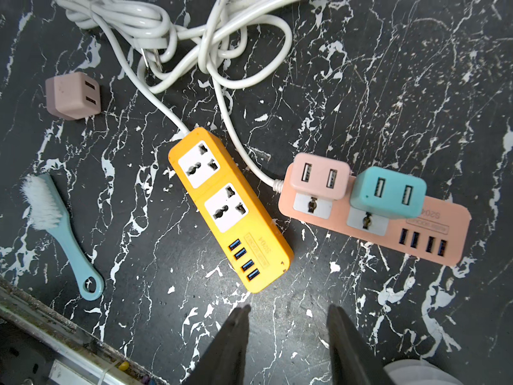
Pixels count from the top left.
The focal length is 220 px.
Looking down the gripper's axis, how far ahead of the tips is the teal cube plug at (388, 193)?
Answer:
~0.067 m.
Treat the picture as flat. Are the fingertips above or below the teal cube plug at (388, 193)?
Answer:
Below.
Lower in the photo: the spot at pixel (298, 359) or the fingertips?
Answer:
The spot at pixel (298, 359).
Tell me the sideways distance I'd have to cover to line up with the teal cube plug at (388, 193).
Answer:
Right by 0.065 m.
